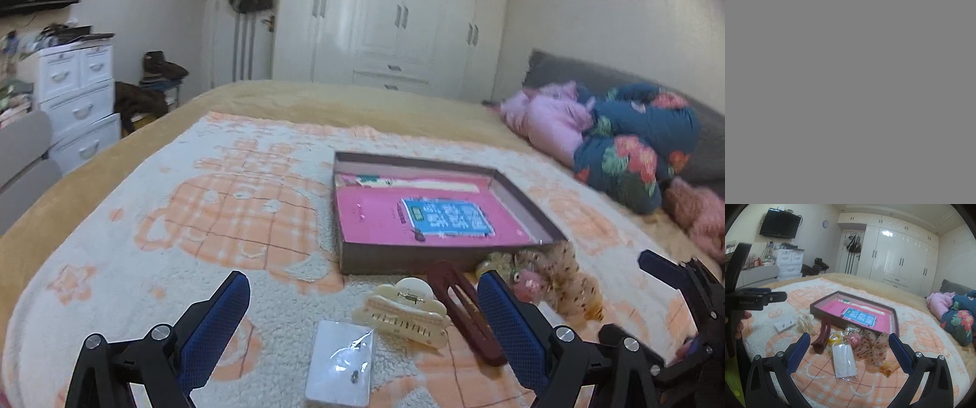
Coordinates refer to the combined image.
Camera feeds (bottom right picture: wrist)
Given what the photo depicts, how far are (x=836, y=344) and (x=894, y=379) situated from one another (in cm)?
15.4

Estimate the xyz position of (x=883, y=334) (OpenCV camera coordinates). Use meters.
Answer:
(0.081, 0.064, 0.215)

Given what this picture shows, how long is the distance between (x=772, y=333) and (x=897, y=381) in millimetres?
317

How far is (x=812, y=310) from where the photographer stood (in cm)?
30.8

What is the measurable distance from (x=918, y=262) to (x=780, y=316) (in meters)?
3.072

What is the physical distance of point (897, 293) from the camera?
1058mm

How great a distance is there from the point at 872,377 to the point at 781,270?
1.630 m

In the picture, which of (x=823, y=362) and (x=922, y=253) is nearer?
(x=823, y=362)

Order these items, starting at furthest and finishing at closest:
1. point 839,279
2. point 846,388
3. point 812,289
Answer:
point 839,279 > point 812,289 > point 846,388

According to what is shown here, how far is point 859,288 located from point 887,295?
279mm

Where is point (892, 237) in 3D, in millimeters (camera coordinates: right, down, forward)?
(1216, -1968, 2002)

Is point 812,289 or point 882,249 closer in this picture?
point 812,289

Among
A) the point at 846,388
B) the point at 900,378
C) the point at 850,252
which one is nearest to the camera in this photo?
the point at 846,388

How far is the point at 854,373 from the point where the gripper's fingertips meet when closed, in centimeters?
8.5

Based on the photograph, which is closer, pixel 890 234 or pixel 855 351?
pixel 855 351

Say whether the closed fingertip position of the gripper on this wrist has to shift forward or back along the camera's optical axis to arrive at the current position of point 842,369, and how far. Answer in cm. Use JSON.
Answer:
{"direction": "forward", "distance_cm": 2.1}

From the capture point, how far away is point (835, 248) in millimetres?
2913

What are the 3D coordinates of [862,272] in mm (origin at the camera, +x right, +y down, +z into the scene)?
(390, -1001, 2662)

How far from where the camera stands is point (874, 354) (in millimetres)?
181

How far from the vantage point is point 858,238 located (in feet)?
8.912

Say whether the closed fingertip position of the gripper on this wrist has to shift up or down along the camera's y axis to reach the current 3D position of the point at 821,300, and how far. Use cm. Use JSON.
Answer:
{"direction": "up", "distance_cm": 6.2}

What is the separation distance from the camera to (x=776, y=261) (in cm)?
100.8

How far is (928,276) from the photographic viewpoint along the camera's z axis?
2001mm

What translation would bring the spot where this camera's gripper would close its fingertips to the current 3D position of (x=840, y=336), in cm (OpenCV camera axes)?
(-2.3, 3.7, 10.9)

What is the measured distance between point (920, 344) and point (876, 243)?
2818 millimetres

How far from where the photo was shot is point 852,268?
320.4 centimetres

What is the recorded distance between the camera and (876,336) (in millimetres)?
253
